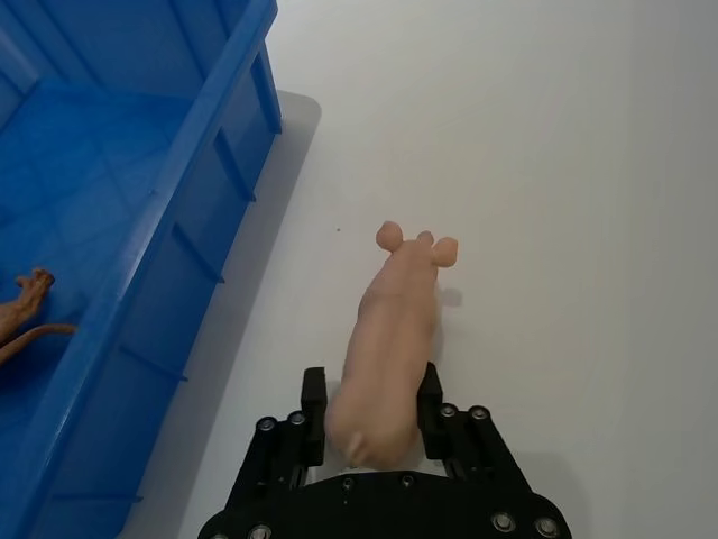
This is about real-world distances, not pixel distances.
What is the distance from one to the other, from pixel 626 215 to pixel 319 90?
0.18 meters

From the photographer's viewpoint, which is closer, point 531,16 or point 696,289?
point 696,289

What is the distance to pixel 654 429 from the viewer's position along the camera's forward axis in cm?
17.4

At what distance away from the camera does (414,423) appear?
15.6cm

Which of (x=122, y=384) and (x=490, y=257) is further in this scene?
(x=490, y=257)

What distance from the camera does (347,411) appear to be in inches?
5.59

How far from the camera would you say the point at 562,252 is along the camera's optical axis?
211mm

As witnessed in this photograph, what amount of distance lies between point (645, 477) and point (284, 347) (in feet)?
0.50

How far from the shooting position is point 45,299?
20.7 cm

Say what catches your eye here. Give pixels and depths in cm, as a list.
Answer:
- pale pink doll [393, 326]: 15.2 cm

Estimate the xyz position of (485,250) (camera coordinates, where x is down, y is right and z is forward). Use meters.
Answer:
(-0.009, 0.062, 0.213)

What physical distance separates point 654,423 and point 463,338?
8.1cm

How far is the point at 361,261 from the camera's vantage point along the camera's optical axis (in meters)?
0.21

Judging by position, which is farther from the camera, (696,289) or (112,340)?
(696,289)

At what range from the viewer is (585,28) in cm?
28.3

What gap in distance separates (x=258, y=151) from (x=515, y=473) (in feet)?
0.61

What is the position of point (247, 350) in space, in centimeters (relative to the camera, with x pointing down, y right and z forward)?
(3.6, -4.8, 19.6)

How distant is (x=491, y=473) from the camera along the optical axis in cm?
12.3
